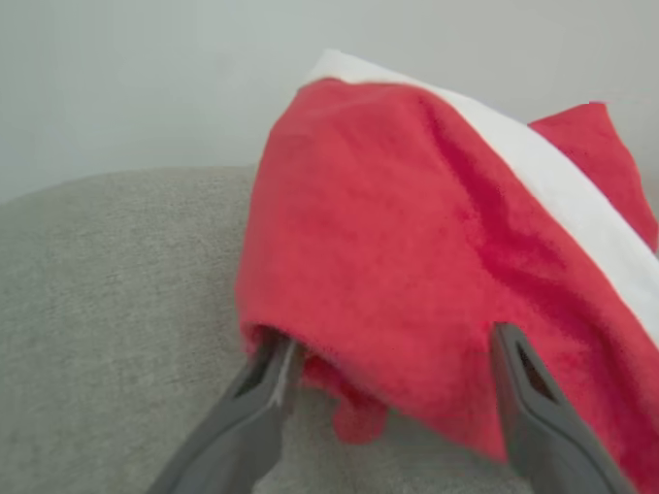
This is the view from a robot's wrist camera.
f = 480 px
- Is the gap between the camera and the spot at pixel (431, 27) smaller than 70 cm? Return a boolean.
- true
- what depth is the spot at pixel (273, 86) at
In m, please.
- approx. 0.384 m
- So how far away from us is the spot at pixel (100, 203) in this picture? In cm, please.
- approx. 20.2 cm
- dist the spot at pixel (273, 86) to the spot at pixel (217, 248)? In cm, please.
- approx. 24.0 cm
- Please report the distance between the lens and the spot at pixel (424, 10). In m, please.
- approx. 0.380 m
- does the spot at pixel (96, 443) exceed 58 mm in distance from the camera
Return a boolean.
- true
